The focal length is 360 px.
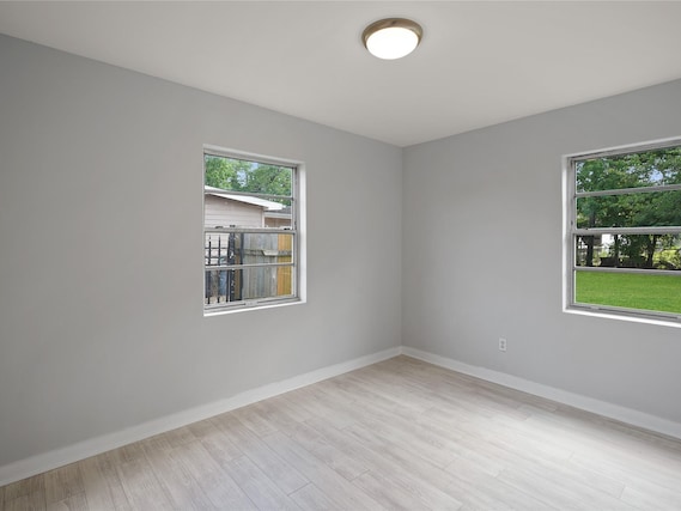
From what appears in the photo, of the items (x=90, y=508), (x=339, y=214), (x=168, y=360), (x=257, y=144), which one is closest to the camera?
(x=90, y=508)

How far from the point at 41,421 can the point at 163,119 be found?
7.22ft

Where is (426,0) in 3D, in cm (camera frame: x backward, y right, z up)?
(-183, 44, 130)

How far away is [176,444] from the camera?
253 cm

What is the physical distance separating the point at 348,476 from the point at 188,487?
37.4 inches

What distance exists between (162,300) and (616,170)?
3878 mm

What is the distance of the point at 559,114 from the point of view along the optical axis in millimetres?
3254

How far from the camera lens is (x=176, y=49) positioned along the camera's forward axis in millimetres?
2275

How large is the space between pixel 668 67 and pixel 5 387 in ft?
15.7

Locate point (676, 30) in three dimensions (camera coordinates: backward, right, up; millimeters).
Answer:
(-2089, 1933, 1295)

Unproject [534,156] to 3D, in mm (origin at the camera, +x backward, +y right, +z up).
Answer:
(-3416, 1833, 940)

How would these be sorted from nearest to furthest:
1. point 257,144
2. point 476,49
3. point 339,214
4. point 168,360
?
point 476,49 → point 168,360 → point 257,144 → point 339,214

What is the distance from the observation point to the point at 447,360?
411 cm

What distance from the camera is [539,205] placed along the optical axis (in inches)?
134

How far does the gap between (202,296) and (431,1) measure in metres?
2.51

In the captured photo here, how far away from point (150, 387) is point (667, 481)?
3413 mm

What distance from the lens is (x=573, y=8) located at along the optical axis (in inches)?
74.8

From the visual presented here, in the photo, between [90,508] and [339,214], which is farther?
[339,214]

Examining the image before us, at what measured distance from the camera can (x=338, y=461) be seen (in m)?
2.35

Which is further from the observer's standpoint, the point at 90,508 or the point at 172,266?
the point at 172,266

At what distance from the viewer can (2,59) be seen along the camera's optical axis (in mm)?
2084

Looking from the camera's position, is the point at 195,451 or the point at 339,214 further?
the point at 339,214

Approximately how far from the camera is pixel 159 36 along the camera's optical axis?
2.13 meters
